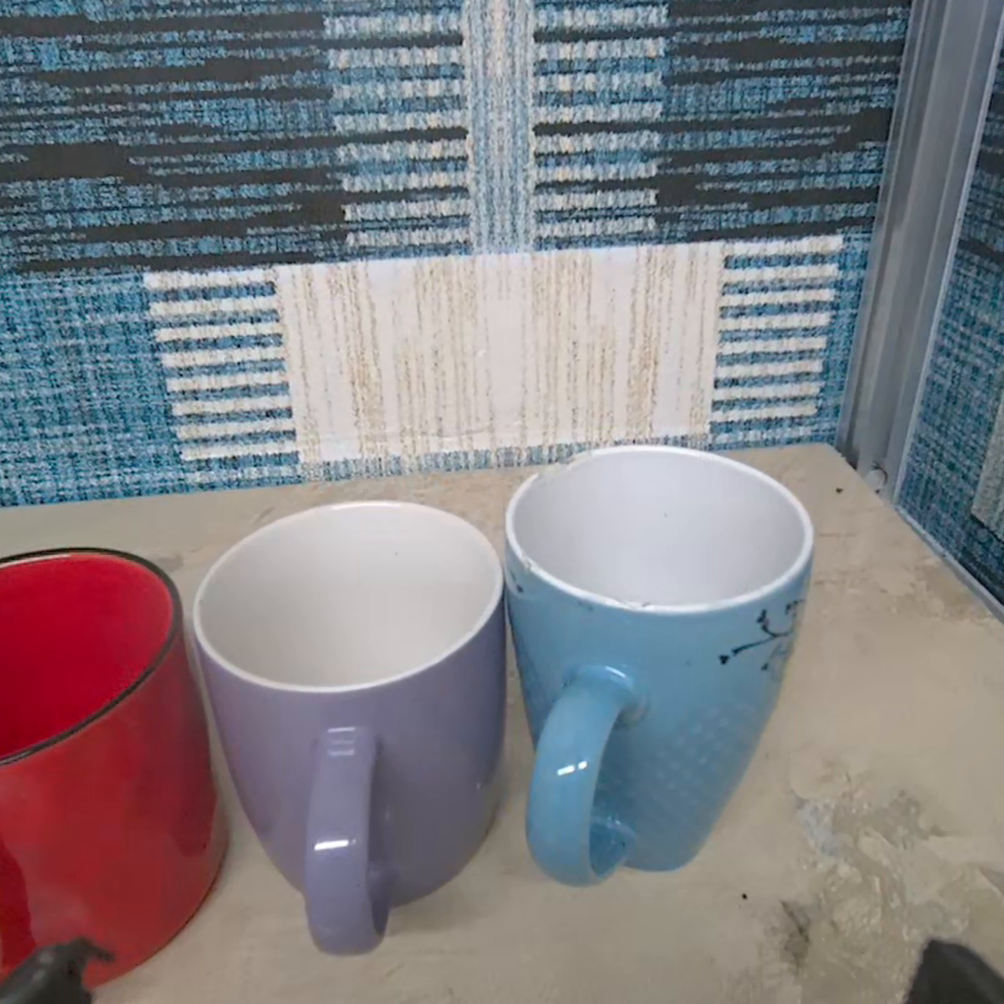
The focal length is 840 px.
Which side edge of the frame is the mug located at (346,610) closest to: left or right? left
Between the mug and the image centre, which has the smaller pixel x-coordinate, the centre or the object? the object
